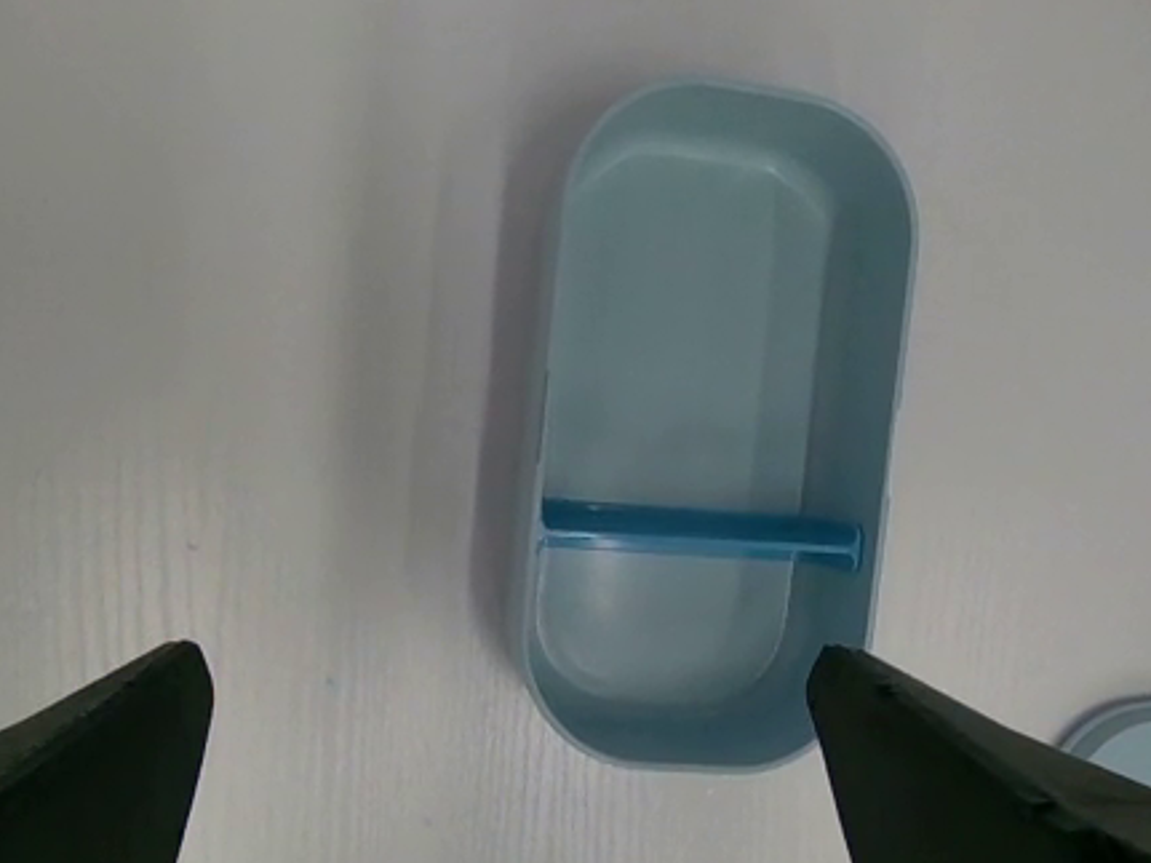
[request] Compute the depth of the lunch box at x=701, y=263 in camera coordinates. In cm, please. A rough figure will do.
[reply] about 32 cm
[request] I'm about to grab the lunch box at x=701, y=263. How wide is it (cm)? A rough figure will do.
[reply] about 10 cm
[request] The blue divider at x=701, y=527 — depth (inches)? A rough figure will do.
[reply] about 13 in
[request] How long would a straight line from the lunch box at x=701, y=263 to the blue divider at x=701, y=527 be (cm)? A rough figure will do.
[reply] about 8 cm
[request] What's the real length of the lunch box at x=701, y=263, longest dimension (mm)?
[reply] about 192 mm
